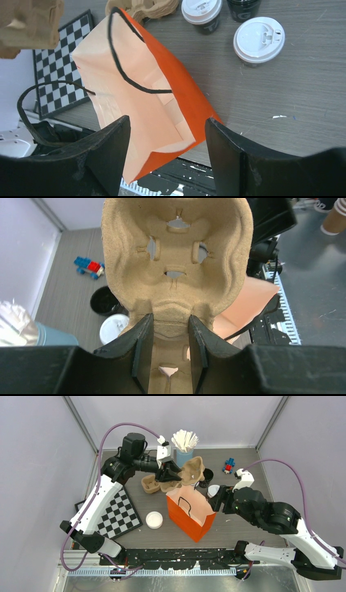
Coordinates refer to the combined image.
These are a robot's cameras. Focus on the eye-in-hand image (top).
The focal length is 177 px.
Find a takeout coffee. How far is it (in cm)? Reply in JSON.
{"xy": [258, 39], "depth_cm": 33.0}
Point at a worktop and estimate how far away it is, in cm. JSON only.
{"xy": [302, 90], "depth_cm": 38.1}
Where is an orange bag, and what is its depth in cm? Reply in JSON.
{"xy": [183, 98], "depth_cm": 22.7}
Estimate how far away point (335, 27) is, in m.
0.372
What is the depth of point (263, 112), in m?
0.404
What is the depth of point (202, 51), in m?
0.472
